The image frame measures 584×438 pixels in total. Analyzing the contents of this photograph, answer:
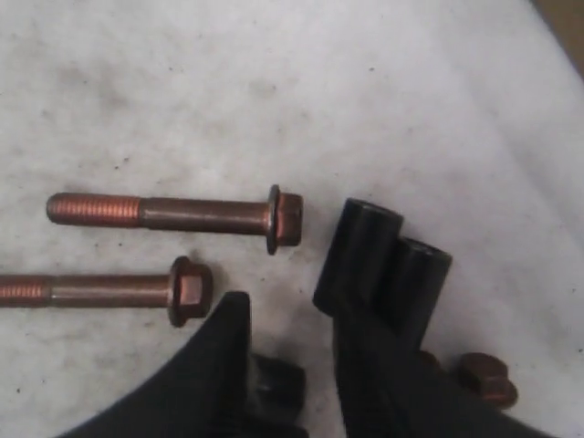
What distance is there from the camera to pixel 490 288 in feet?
0.48

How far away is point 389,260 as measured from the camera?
0.13 m

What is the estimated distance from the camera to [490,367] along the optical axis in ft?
0.45

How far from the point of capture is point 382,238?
12.7 cm

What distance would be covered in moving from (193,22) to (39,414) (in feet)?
0.44

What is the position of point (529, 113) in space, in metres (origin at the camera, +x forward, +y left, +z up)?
(0.139, -0.073, 0.026)

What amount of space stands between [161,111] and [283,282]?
0.07 meters

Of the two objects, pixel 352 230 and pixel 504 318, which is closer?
pixel 352 230

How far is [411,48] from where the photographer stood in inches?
5.32

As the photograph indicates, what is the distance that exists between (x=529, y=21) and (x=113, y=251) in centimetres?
14.5

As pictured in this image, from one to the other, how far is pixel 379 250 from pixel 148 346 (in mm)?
80

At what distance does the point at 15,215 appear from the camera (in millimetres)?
137

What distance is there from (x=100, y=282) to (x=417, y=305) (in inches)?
3.65

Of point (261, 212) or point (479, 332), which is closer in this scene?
point (261, 212)

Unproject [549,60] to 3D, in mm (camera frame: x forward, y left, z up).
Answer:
(137, -78, 42)

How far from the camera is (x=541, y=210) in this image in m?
0.14

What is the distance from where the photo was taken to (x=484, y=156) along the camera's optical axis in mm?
141

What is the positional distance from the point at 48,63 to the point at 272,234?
0.08 meters

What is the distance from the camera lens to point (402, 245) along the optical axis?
0.430 ft

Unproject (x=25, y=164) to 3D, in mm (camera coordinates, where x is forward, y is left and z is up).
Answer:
(135, 80, 10)
